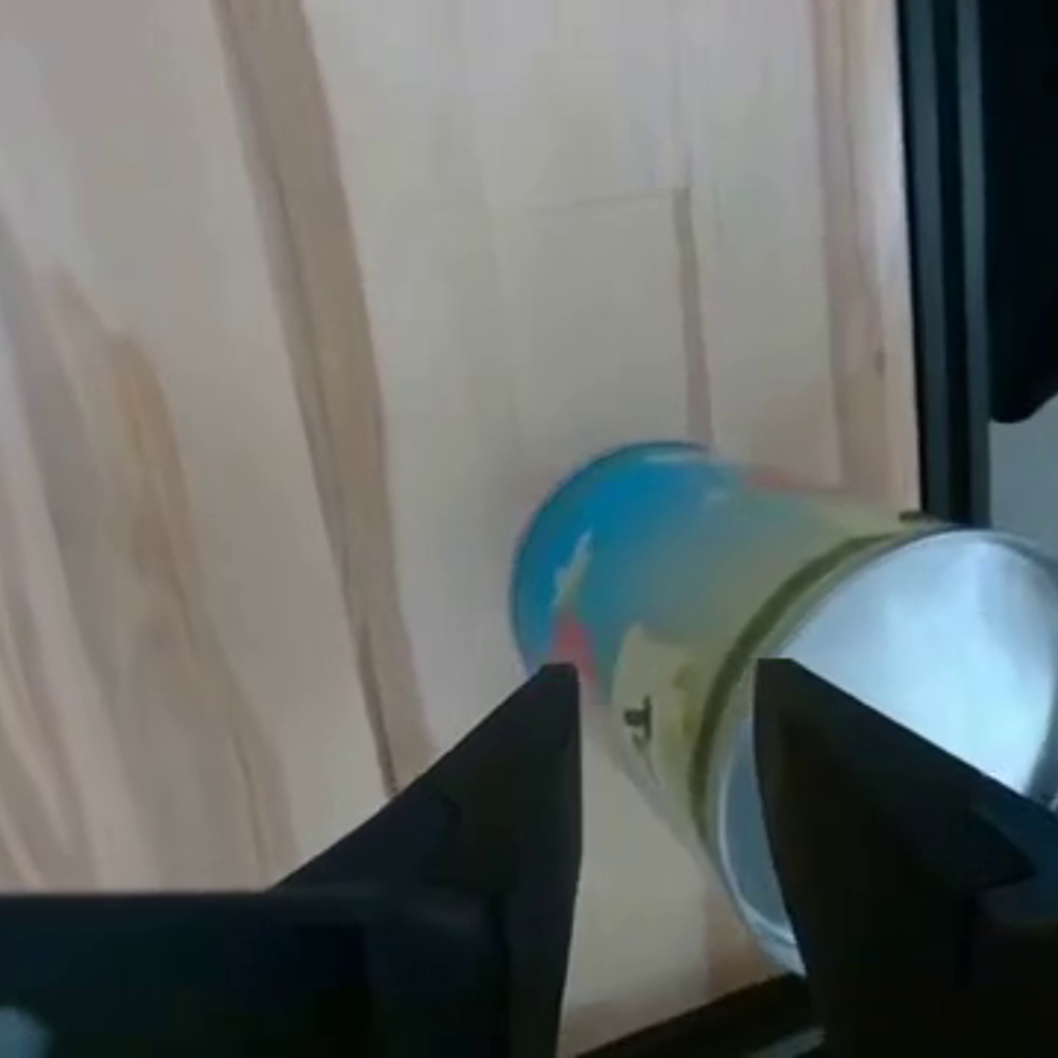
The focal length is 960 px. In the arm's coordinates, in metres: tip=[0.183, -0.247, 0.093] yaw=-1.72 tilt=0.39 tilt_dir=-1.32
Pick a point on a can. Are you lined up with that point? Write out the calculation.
Can: pixel (703, 568)
Where the gripper would land: (462, 543)
Offset right in the picture ≈ 0.019 m
Offset up in the picture ≈ 0.009 m, ignoring height (the point only appears below the landing spot because of the viewpoint)
Picture right, in the arm's axes = (cos(yaw), sin(yaw)) = (cos(-1.72), sin(-1.72)) = (-0.149, -0.989)
Picture up, in the arm's axes = (-sin(yaw), cos(yaw)) = (0.989, -0.149)
Move = offset right × picture right + offset up × picture up = 0.019 × (-0.149, -0.989) + 0.009 × (0.989, -0.149) = (0.006, -0.020) m
Goal = tip + move = (0.183, -0.247) + (0.006, -0.020) = (0.189, -0.267) m
Distance to move = √(0.006² + (-0.020)²) = 0.021 m
Lined up (within 0.02 m)? 0.021 ≥ 0.02, so no
